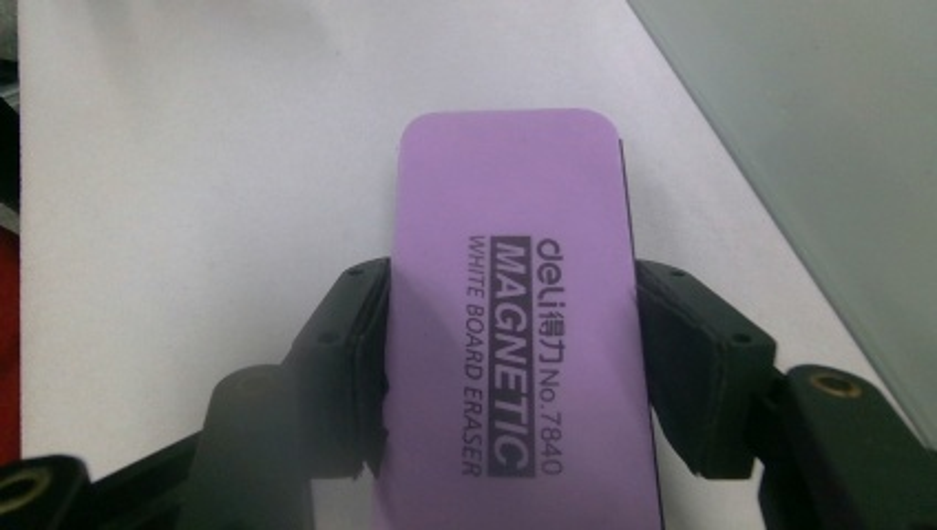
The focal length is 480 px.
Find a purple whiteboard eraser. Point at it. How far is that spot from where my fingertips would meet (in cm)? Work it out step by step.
Where the fingertips would meet: at (505, 292), depth ≈ 11.2 cm
Purple whiteboard eraser: at (518, 453), depth ≈ 7.3 cm
Ahead = object depth − fingertip depth = 7.3 − 11.2 = -3.9 cm
Right of the fingertips ≈ -0.1 cm
Down from the fingertips ≈ 2.2 cm
Total distance = √(ahead² + right² + down²) = √((-3.9)² + (-0.1)² + 2.2²) = 4.5 cm
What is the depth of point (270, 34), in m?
0.164
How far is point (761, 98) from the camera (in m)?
0.125
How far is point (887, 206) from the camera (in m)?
0.105
